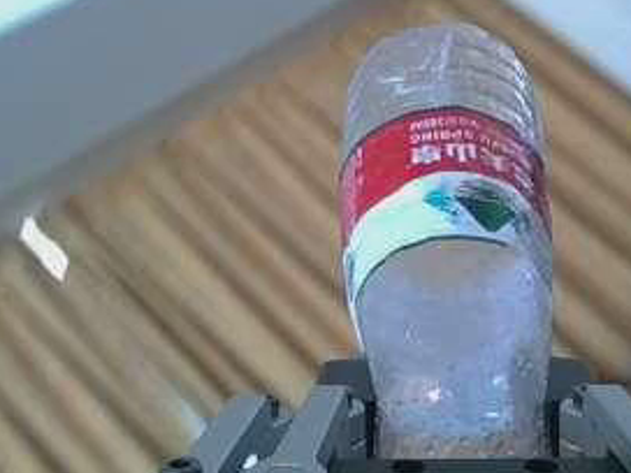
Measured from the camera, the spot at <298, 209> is 2.1m away.
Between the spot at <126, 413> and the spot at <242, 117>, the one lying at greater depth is the spot at <242, 117>.
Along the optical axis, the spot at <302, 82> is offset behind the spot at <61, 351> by 0.4m.
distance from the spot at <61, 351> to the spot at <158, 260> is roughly 0.3m
